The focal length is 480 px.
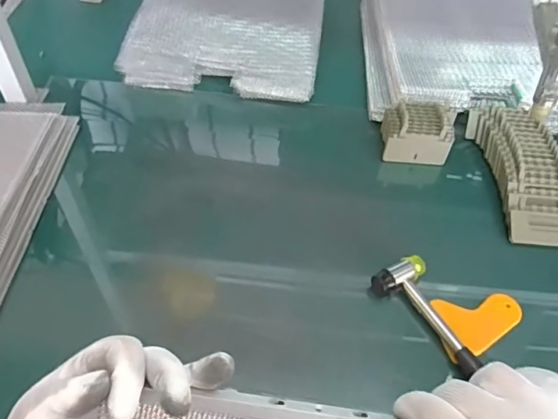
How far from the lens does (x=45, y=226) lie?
94.5 centimetres

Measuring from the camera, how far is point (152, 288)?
108.6 cm

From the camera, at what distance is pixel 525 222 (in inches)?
22.89

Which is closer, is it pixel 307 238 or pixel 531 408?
pixel 531 408

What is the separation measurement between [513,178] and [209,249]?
27.40 inches

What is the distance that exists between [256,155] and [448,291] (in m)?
0.627

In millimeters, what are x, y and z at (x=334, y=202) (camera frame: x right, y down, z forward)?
(134, -16, 1169)

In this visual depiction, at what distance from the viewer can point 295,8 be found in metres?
0.769

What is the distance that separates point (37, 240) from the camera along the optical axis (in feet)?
3.083

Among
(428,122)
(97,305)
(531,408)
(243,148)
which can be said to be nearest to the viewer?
(531,408)

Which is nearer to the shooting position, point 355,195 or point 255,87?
point 255,87

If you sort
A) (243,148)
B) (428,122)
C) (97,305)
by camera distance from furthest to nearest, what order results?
(243,148) > (97,305) > (428,122)

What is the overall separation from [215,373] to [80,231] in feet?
2.670

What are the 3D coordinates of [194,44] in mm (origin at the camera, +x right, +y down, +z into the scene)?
(-127, -246, 720)

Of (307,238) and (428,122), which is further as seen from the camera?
(307,238)

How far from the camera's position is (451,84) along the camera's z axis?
2.232ft

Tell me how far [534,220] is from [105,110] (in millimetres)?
905

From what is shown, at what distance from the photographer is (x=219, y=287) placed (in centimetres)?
113.0

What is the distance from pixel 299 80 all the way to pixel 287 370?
0.716m

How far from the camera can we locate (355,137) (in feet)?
3.783

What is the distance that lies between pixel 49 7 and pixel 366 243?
2.696ft

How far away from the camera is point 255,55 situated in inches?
28.34

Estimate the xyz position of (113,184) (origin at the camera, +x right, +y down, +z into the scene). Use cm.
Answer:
(-35.9, -5.3, 104.4)
